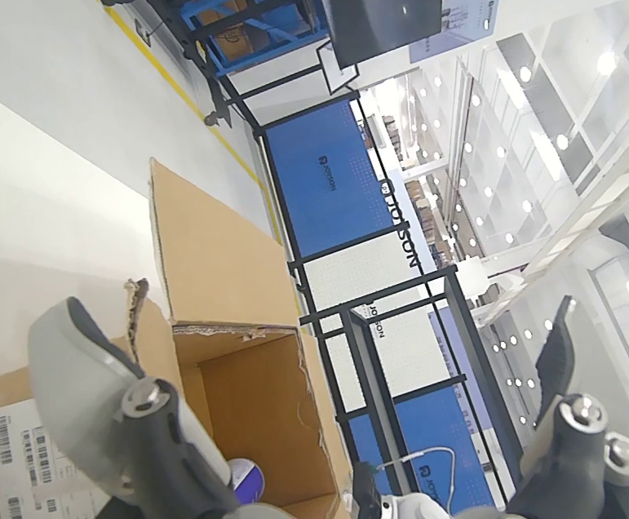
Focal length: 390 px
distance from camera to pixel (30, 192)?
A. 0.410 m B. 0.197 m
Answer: A
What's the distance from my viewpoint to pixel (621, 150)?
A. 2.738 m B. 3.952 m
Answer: B
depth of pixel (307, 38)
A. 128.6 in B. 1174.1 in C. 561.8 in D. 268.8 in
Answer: A
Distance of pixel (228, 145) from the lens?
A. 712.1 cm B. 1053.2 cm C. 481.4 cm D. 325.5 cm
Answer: D
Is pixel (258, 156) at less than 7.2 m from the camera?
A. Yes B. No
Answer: A
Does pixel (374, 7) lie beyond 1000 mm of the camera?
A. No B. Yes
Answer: B
